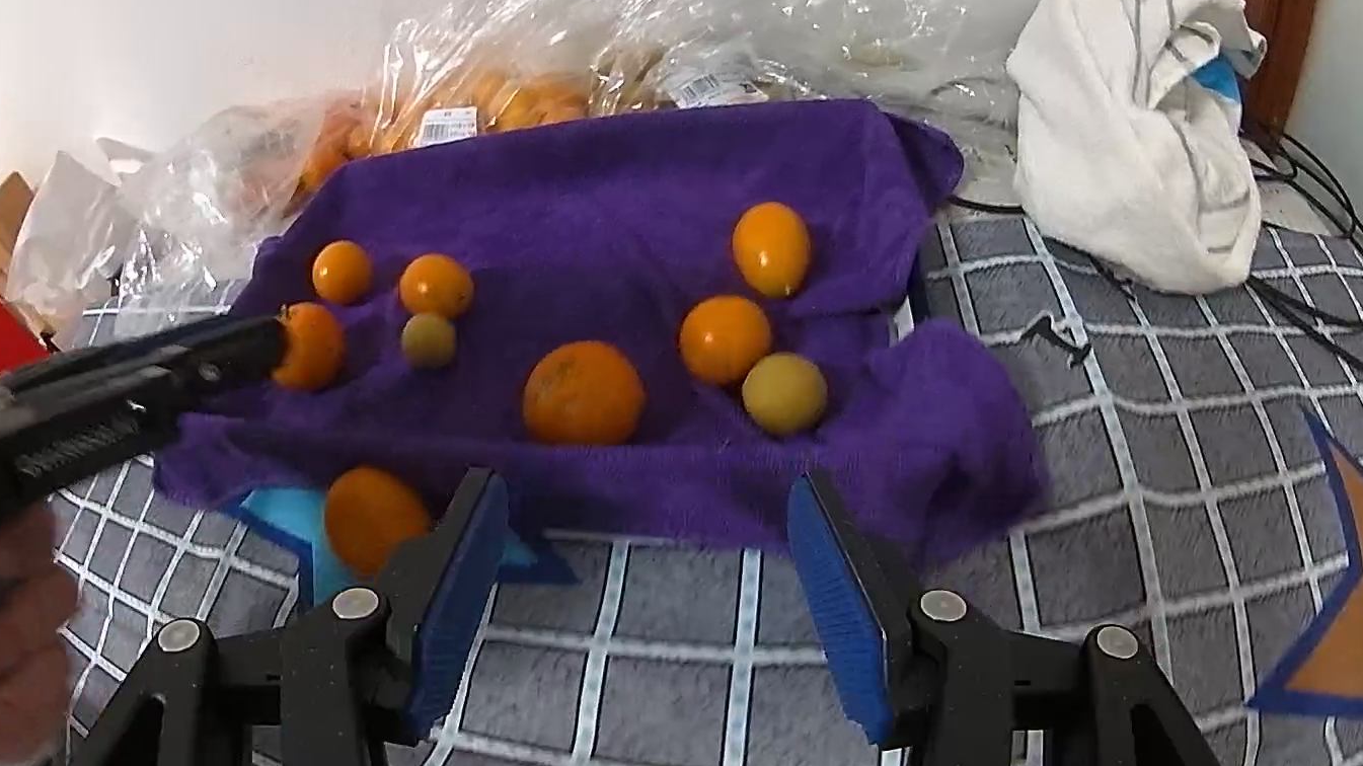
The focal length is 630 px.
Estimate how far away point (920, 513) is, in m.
0.156
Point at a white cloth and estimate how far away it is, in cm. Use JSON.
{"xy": [1130, 140], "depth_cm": 18.7}
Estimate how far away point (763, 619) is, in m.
0.166
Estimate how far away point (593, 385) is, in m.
0.202
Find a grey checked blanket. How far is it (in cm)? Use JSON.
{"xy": [633, 647], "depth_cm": 16.8}
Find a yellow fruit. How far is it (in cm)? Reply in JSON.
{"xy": [783, 392], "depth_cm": 19.3}
